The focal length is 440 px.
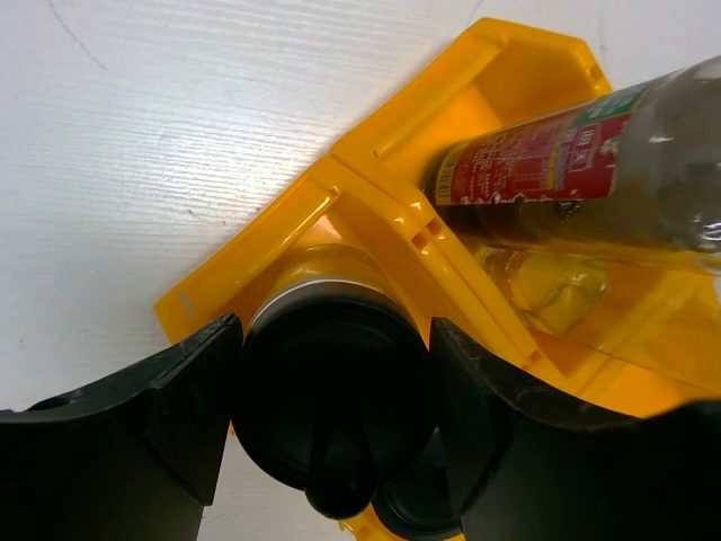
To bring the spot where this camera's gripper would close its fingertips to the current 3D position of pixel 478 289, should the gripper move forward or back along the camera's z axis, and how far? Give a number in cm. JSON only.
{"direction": "forward", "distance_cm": 6.0}

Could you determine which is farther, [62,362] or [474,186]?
[62,362]

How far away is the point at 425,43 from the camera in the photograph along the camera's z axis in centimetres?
26.9

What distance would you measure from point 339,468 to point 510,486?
1.34 inches

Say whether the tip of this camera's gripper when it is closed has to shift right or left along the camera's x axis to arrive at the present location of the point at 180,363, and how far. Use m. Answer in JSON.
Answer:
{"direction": "left", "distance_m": 0.033}

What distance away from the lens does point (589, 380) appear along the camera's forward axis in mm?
234

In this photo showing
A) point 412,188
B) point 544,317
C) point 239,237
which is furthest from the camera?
point 544,317

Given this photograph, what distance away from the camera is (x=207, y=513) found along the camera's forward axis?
268 mm

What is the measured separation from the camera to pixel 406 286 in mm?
249

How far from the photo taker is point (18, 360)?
9.12 inches

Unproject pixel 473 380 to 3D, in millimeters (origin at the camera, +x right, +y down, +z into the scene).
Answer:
(26, 22, 93)

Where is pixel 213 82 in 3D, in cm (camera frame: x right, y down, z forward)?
(-7.6, -10.5, 24.1)

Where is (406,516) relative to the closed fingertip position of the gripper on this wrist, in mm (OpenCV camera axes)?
(27, 80, 27)

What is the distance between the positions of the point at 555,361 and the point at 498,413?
18.3 centimetres

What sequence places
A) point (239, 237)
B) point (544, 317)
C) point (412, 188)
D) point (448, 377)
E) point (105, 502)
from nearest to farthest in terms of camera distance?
1. point (105, 502)
2. point (448, 377)
3. point (412, 188)
4. point (239, 237)
5. point (544, 317)

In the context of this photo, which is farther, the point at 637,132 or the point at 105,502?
the point at 637,132

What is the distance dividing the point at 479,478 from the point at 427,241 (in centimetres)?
12.5

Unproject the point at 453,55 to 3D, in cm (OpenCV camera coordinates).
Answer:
(5.5, -11.9, 23.8)

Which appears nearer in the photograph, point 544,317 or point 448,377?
point 448,377

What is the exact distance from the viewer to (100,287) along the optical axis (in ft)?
0.781

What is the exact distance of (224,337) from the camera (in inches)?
4.98

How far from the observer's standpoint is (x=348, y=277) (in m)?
0.146

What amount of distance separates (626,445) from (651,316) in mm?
239

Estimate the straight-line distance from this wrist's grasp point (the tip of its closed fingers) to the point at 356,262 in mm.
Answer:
42

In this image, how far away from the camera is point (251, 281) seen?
21.8 centimetres

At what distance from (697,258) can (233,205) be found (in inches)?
8.33

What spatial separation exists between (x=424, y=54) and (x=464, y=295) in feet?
0.516
